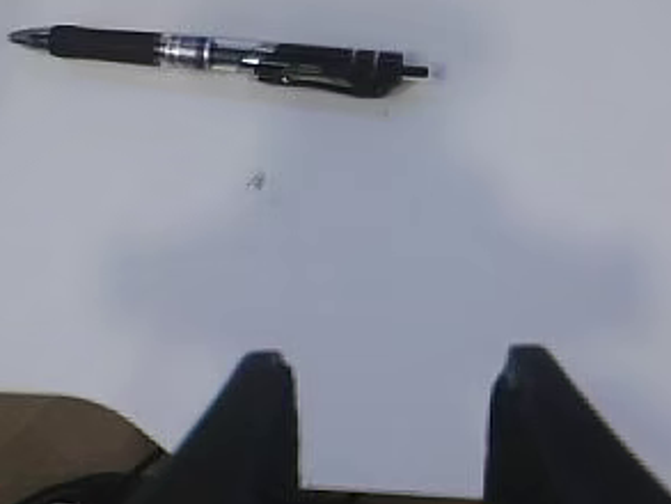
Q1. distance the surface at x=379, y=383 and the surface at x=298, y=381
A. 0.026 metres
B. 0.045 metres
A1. A

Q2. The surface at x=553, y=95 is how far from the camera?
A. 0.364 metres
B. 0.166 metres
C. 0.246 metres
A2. A

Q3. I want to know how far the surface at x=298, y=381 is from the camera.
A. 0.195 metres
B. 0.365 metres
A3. B

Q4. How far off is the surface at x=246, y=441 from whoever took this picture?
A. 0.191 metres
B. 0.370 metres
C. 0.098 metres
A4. C

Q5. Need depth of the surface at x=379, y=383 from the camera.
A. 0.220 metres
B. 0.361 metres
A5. B

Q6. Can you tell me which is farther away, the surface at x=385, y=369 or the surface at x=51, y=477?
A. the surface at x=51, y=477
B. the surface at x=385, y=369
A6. A

